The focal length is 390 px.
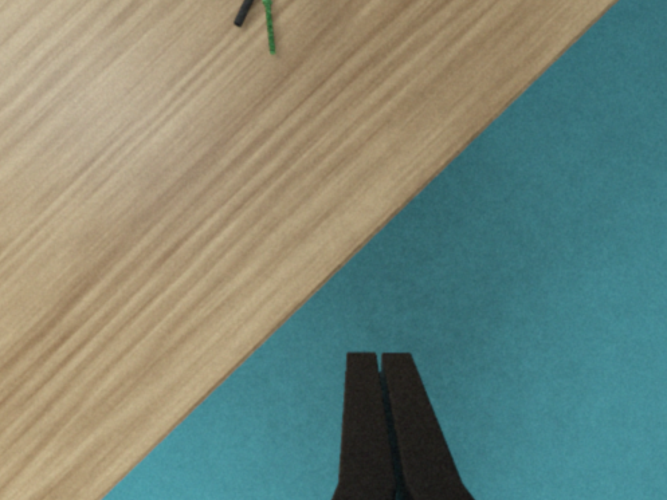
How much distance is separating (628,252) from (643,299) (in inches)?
4.22

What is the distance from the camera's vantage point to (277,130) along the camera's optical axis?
0.604ft

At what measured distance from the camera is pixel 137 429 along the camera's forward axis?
18.8 centimetres

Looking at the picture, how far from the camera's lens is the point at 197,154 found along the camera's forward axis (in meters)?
0.18

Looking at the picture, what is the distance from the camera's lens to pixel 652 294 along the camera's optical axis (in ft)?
2.84

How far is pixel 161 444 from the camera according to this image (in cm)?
87.5

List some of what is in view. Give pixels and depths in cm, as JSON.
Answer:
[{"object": "bolt", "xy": [269, 22], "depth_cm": 17.9}]

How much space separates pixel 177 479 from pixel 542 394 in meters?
0.82

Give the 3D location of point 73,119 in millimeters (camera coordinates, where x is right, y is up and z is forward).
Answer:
(-126, 64, 184)

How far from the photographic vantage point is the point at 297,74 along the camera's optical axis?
183 millimetres

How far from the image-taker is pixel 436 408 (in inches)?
34.37

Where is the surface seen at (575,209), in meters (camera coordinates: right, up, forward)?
(0.532, 0.092, 0.861)

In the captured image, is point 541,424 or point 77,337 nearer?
point 77,337

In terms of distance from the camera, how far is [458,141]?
0.18 metres

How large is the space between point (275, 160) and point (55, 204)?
0.11m

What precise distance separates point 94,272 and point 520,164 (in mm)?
879
